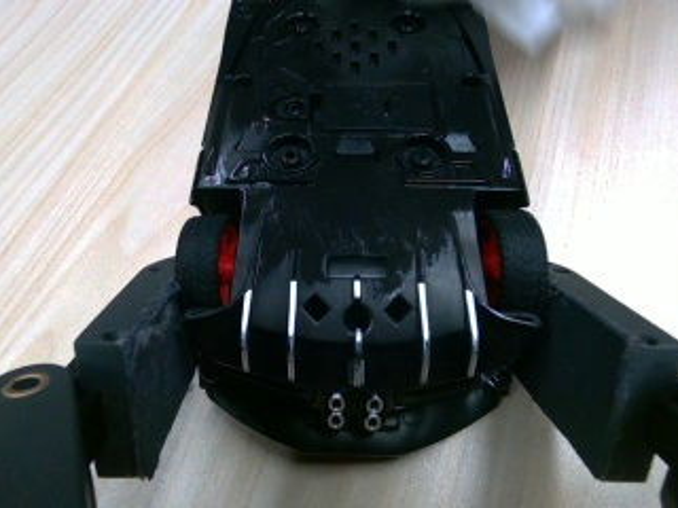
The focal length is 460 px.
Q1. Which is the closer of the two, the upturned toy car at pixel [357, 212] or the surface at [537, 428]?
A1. the upturned toy car at pixel [357, 212]

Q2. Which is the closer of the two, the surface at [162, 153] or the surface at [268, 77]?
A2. the surface at [268, 77]

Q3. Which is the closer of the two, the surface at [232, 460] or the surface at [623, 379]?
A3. the surface at [623, 379]

